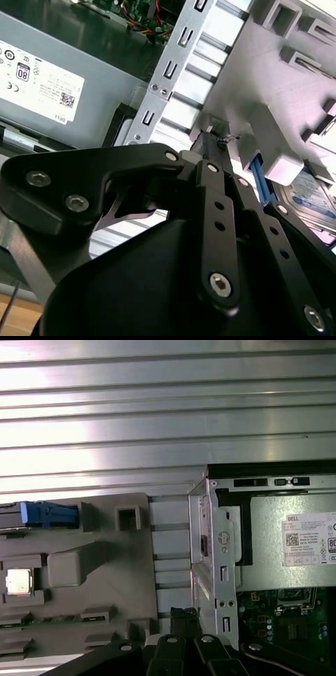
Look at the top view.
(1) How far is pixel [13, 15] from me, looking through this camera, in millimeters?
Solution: 189 millimeters
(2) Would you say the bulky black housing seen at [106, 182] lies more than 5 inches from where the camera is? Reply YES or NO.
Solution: NO
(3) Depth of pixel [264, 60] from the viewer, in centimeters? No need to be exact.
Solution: 32 centimeters
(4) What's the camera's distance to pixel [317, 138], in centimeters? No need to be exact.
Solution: 36 centimeters
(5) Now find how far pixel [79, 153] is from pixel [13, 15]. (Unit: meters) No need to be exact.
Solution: 0.15 meters
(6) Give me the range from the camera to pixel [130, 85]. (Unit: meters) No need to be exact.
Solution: 0.20 meters
